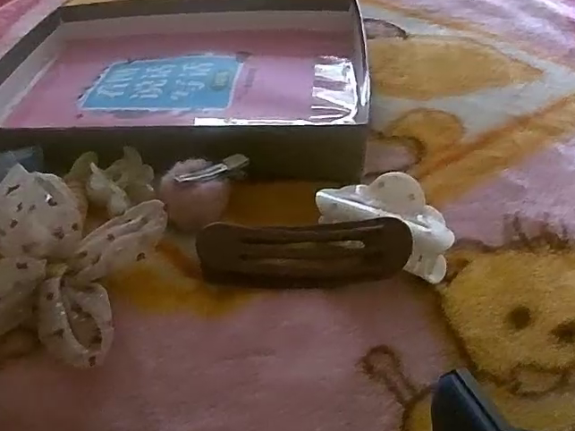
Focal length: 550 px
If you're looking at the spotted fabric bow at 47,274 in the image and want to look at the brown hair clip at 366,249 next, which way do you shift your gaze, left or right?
right
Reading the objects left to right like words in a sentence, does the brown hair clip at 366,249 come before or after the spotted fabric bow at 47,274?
after
